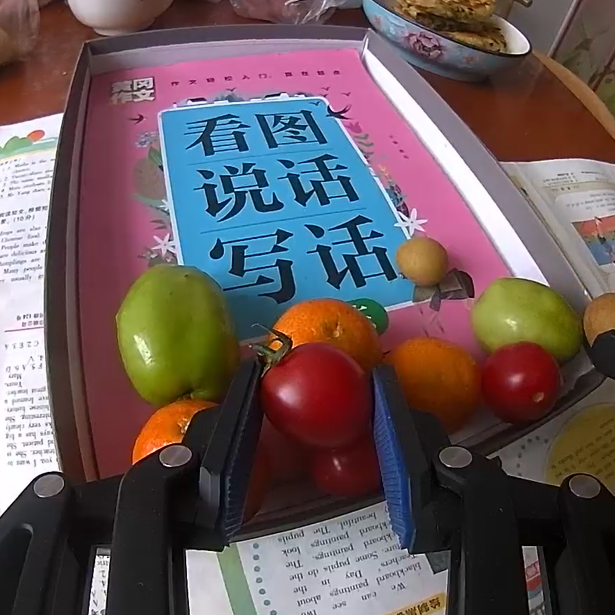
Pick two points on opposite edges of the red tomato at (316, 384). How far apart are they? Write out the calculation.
Actual span ≈ 2.8 cm
Opposite edges: (316, 342), (316, 447)
Span in pixels = 447 − 342 = 105 px
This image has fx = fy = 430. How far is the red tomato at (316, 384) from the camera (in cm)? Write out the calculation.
Distance = focal length × actual span ÷ span in pixels = 430 × 2.8 ÷ 105 = 11.5 cm
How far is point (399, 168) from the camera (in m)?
0.252
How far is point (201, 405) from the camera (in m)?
0.117
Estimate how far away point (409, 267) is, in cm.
19.2
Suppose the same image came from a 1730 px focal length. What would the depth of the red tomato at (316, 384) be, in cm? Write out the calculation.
Distance = focal length × actual span ÷ span in pixels = 1730 × 2.8 ÷ 105 = 46.1 cm
